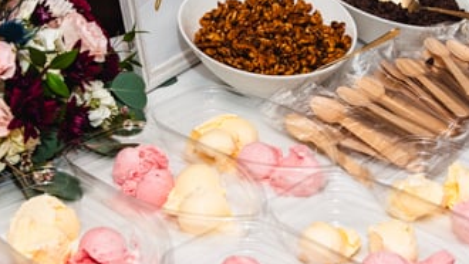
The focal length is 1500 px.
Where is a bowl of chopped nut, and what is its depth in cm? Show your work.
Position in the image: (266, 31)
Edges: (178, 22), (357, 41)
Apparent span = sqrt((357 - 178)**2 + (41 - 22)**2) = 180 px
Actual span ~ 19.3 cm
Distance from the camera = focal length * actual span / apparent span = 1500 * 19.3 / 180 = 160.8 cm
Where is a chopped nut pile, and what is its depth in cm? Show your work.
Position in the image: (270, 36)
Edges: (198, 30), (351, 41)
Apparent span = sqrt((351 - 198)**2 + (41 - 30)**2) = 153 px
Actual span ~ 16.4 cm
Distance from the camera = focal length * actual span / apparent span = 1500 * 16.4 / 153 = 160.8 cm
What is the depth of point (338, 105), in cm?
153.4
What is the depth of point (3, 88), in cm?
138.6
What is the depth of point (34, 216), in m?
1.323
